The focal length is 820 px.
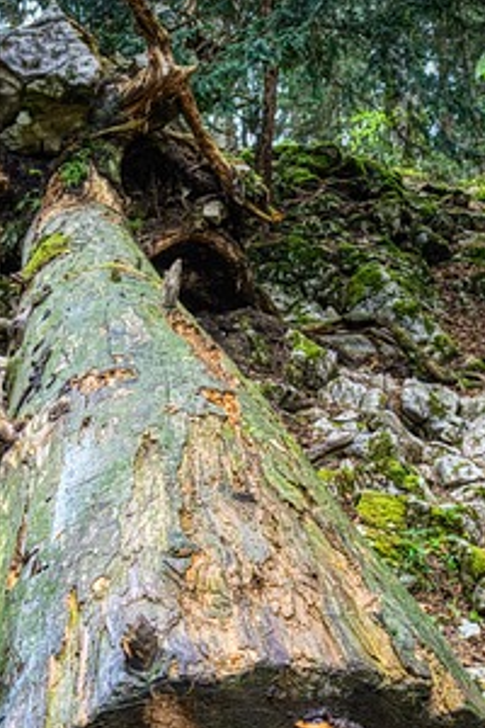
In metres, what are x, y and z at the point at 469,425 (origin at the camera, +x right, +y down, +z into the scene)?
(1.91, 0.55, 7.06)

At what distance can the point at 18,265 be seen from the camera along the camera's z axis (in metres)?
7.66

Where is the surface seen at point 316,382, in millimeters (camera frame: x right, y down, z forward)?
(646, 188, 7383)

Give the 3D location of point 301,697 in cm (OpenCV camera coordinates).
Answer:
(9, 52, 122)

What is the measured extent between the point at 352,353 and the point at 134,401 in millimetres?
5779

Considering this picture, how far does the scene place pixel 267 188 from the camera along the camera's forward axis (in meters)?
9.33

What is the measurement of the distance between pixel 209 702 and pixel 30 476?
4.22 ft

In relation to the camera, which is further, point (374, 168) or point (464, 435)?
point (374, 168)

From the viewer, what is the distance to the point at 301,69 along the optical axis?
10704 mm

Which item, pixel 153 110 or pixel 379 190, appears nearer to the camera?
pixel 153 110

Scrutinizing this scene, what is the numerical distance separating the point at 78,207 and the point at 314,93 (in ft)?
12.2

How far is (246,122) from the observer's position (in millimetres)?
10145

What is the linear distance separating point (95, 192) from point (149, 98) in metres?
1.08

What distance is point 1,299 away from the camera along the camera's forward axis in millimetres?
7503

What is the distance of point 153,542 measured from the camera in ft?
5.19

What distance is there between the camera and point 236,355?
7659mm

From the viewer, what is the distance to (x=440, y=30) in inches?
587

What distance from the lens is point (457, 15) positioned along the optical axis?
32.9 ft

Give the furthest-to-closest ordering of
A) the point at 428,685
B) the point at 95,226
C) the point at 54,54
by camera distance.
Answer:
the point at 54,54 > the point at 95,226 > the point at 428,685

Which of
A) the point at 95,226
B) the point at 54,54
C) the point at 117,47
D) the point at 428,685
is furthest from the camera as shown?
the point at 117,47

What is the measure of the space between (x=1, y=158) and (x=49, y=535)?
5929 millimetres

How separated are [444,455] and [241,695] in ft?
18.2

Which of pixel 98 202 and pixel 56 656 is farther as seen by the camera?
pixel 98 202
